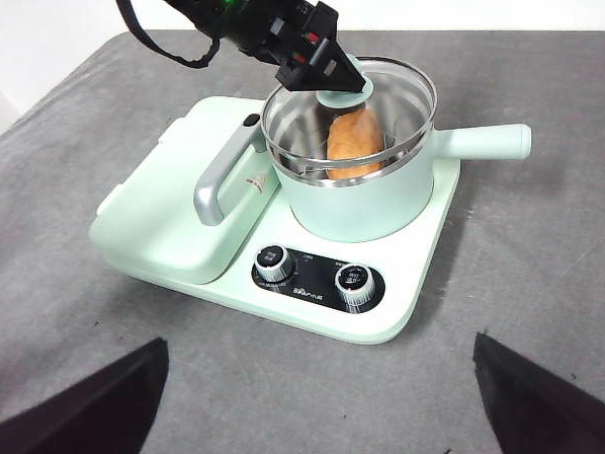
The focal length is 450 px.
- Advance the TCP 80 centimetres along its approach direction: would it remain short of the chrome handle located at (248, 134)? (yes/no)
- no
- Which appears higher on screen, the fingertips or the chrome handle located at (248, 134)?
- the chrome handle located at (248, 134)
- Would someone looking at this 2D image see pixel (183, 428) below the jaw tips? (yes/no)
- yes
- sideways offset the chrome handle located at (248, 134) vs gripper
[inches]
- left by 2.9 inches
